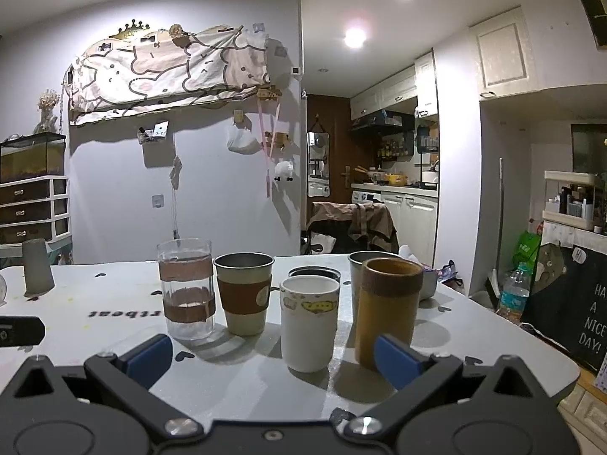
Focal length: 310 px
> What's the minimum gripper opening that fits around the white cup located at column 310, row 298? Report lengths in centimetres. Round it. Leave out the unit.
6
> Find which of the grey cup located at column 36, row 258 and the white cup located at column 310, row 298 lies farther from the camera.
grey cup
> what depth is the brown sleeved cup located at column 392, row 281 at
Report lengths in centimetres. Round it. Leave out the unit.
31
> How much does the white cup located at column 310, row 298 measure along its longest side? Report lengths in centimetres. Round it. Leave out the unit.
11
